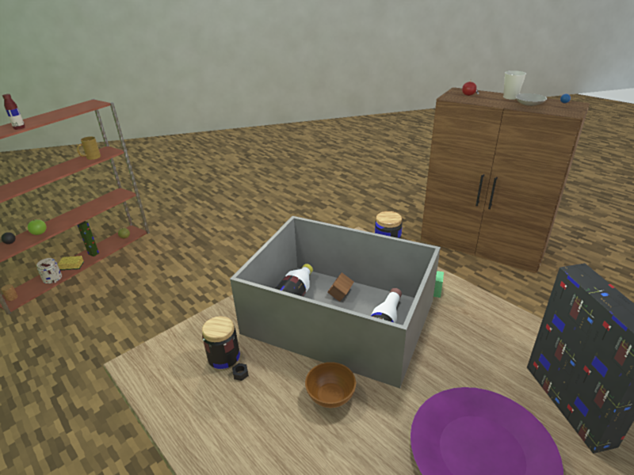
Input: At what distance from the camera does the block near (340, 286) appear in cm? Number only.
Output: 114.9
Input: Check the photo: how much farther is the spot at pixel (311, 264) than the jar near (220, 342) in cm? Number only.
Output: 31.8
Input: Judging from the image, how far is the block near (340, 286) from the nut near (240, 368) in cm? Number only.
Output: 32.5
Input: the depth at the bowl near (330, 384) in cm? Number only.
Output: 94.5
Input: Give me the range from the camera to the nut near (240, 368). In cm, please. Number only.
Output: 98.4
